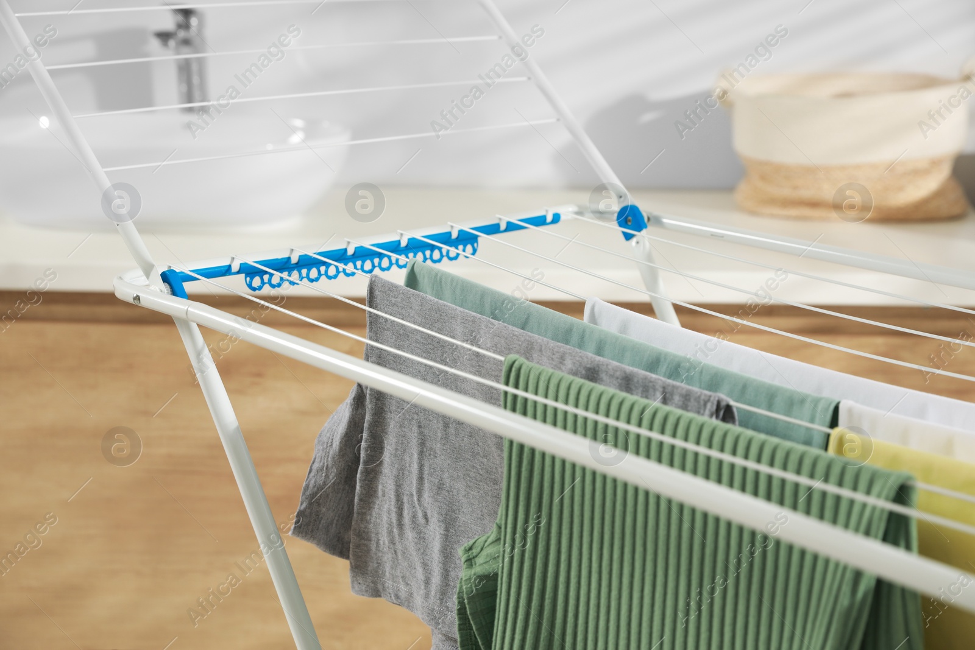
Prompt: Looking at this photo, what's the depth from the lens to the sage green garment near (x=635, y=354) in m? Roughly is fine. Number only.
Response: 1.2

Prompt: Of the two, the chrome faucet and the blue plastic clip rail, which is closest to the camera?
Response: blue plastic clip rail

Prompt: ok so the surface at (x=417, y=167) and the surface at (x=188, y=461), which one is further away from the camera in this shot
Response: surface at (x=417, y=167)

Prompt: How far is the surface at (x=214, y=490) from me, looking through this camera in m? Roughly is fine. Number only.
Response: 2.1

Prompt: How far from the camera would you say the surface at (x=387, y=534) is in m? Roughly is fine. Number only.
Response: 1.3

